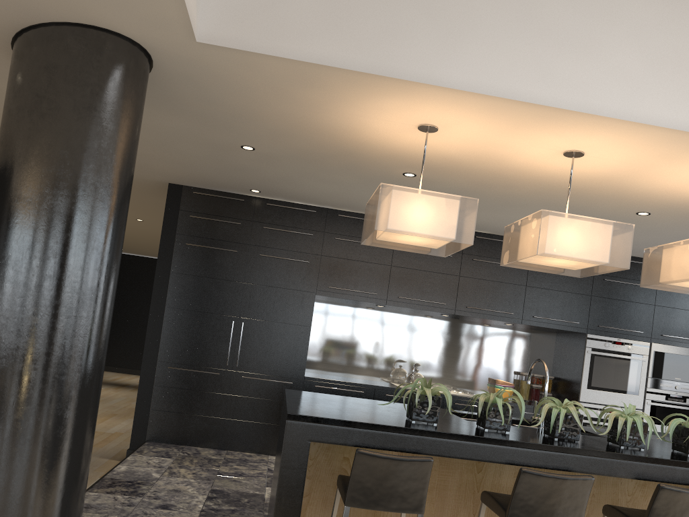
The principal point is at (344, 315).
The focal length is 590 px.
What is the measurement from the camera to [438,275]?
19.9ft

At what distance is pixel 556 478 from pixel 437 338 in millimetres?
4003

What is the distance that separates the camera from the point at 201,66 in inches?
120

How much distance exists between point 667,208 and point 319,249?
3.05 m

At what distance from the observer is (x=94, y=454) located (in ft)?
19.2

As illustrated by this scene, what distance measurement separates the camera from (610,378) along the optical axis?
245 inches

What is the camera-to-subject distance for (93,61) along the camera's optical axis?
278 centimetres

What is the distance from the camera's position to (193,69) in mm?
3106

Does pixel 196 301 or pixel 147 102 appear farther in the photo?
pixel 196 301

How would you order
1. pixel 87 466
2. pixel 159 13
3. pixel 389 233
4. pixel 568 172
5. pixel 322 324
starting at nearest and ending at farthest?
pixel 159 13 → pixel 87 466 → pixel 389 233 → pixel 568 172 → pixel 322 324

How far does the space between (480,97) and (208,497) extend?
3.12 m

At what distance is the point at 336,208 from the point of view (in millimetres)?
5947

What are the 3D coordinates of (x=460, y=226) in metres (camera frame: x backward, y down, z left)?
(-3.20, -0.48, -0.62)

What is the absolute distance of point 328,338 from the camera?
6.61m

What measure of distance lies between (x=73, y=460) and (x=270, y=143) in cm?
245

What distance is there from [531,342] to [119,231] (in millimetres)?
5160

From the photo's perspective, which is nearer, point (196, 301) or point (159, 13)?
point (159, 13)

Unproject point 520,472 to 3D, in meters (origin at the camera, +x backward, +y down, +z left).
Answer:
(-2.78, 0.74, -0.82)

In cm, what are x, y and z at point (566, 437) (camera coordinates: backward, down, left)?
(-317, 65, -119)

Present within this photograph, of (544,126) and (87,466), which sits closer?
(87,466)

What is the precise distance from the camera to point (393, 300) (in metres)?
6.00

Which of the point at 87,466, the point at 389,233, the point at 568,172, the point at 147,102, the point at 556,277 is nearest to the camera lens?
the point at 87,466

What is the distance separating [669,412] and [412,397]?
4.46m
